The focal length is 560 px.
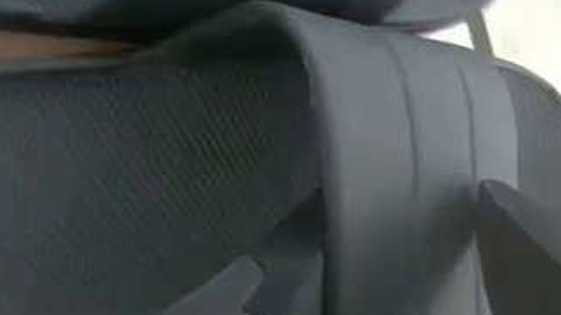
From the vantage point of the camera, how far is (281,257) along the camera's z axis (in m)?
0.07

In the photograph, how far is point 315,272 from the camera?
7.2 centimetres

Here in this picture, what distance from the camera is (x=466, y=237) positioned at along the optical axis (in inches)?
4.00

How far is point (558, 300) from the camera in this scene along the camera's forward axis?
70 mm

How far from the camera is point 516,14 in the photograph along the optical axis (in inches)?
61.53

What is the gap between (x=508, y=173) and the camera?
0.11m

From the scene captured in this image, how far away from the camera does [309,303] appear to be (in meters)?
0.07

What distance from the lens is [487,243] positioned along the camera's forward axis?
95 mm
